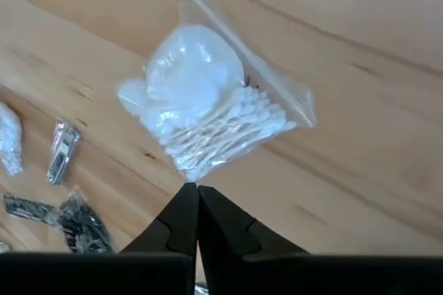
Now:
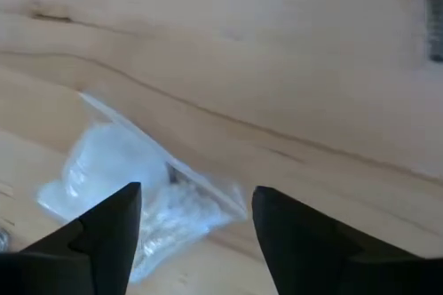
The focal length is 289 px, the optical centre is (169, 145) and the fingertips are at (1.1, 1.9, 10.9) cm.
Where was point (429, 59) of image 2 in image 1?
out of view
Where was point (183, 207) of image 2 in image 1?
[255, 106]
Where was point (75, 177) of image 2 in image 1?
[156, 75]
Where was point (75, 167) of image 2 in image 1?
[157, 66]
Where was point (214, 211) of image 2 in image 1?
[280, 118]
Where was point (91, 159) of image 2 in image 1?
[176, 56]
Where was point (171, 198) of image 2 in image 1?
[245, 98]
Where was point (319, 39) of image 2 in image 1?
out of view
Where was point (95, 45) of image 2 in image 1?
out of view
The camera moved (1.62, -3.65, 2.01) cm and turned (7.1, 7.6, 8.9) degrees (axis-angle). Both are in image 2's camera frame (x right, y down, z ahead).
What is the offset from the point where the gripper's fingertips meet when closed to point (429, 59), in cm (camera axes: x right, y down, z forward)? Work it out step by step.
Match in image 1: out of view, so can't triangulate
Depth ≈ 10.2 cm
Right of the camera = (x − centre x) × depth ÷ focal length = (429 − 169) × 10.2 ÷ 289 = 9.2 cm
Down from the camera = (y − centre y) × depth ÷ focal length = (59 − 145) × 10.2 ÷ 289 = -3.0 cm
From the fingertips = (right, down, depth) − fingertips = (9.2, -3.0, 10.2) − (1.1, 1.9, 10.9) = (8.1, -4.9, -0.7) cm
Between the fingers? no
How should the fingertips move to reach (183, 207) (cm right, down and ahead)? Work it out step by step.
Match in image 1: (255, 106)
Lens distortion: small
With the camera's turn undone = (255, 106) rotated by (-7.1, -7.6, -8.9) degrees = (210, 133)
Shift in y = 133 − 207 = -74 px
Pixels from centre = 133 − 145 = -12 px
Depth = (focal length × move down − pixels from centre × move ahead) ÷ shift = (289 × (-3.65) − (-12) × 2.01) ÷ (-74) = (-1054.85 − (-24.12)) ÷ (-74) = -1030.73 ÷ (-74) = 13.9 cm
Right of the camera = (x − centre x) × depth ÷ focal length = (183 − 169) × 13.9 ÷ 289 = 0.7 cm
Down from the camera = (y − centre y) × depth ÷ focal length = (207 − 145) × 13.9 ÷ 289 = 3.0 cm
From the fingertips = (right, down, depth) − fingertips = (0.7, 3.0, 13.9) − (1.1, 1.9, 10.9) = (-0.4, 1.1, 3.0) cm
Between the fingers? no
